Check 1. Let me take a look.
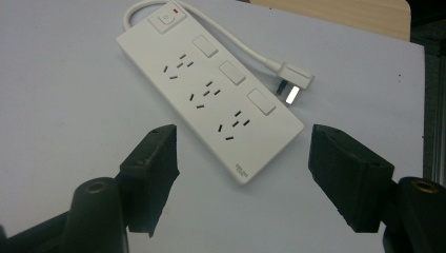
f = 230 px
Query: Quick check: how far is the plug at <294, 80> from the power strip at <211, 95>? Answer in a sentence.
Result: My estimate is 8.6 centimetres.
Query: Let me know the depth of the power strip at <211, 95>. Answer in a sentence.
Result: The camera is 23.6 centimetres from the power strip at <211, 95>.
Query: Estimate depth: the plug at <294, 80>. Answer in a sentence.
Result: The plug at <294, 80> sits about 23.3 centimetres away.
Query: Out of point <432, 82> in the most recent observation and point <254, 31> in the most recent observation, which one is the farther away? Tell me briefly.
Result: Point <432, 82> in the most recent observation, I'd say.
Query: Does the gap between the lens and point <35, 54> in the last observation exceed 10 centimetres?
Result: Yes.
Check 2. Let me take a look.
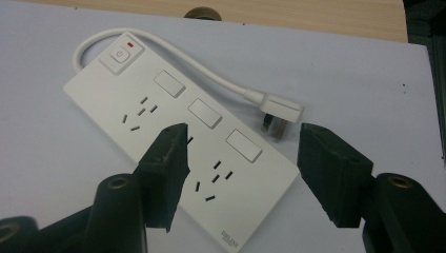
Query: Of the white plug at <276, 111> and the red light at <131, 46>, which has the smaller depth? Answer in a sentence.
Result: The white plug is closer to the camera.
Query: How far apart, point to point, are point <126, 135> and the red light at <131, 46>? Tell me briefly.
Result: Roughly 8.8 centimetres.
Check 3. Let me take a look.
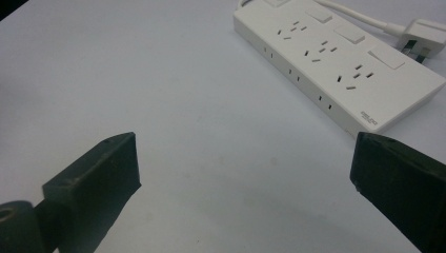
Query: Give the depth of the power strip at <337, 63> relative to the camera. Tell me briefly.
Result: 21.9 centimetres, roughly.
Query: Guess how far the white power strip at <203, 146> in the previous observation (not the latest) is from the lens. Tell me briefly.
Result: Somewhere near 19.2 centimetres.
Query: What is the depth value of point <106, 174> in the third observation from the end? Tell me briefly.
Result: 23.6 centimetres from the camera.
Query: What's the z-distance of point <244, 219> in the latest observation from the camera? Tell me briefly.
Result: 18.4 centimetres, roughly.
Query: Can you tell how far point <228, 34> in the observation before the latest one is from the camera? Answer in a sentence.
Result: The camera is 25.0 centimetres from point <228, 34> in the observation before the latest one.
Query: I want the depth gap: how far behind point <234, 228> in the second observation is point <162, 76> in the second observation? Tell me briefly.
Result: 3.7 centimetres more distance.
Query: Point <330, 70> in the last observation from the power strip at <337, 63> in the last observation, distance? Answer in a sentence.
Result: It's about 1.0 centimetres.
